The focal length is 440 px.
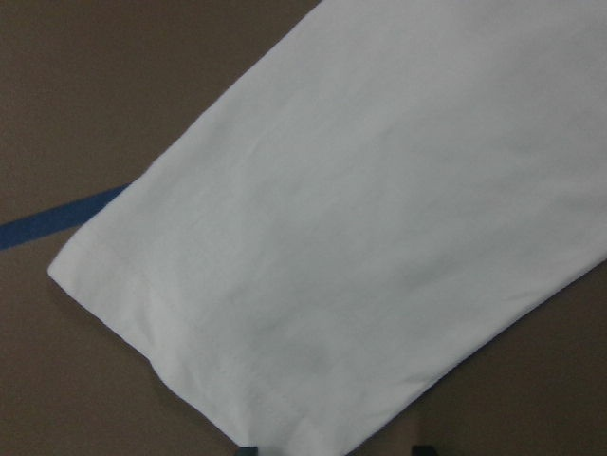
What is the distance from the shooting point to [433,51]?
181mm

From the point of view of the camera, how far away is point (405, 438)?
156 millimetres

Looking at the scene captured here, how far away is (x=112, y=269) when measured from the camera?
0.544 feet

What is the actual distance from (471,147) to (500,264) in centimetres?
4.7

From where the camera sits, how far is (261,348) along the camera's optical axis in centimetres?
16.1

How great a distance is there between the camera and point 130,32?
0.18 m

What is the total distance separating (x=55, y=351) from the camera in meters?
0.16

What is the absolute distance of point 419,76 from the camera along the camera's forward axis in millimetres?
179

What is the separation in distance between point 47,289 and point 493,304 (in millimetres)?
167

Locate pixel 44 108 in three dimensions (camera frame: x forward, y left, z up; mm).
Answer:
(179, 106, 50)

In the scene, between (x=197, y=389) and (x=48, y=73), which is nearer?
(x=197, y=389)

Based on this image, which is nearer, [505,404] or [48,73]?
[505,404]

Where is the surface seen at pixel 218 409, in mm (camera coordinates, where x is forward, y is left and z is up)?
(158, 31, -64)

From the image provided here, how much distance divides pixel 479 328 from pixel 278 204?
8.7 cm

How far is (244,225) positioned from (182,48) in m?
0.08

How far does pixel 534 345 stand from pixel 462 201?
58 mm

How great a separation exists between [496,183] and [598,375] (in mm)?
78

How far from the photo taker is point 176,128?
0.581 ft

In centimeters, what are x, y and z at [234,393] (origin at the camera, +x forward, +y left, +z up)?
(15.8, 2.5, -5.8)

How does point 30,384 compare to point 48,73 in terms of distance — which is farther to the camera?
point 48,73

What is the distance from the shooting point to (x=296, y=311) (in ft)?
0.54
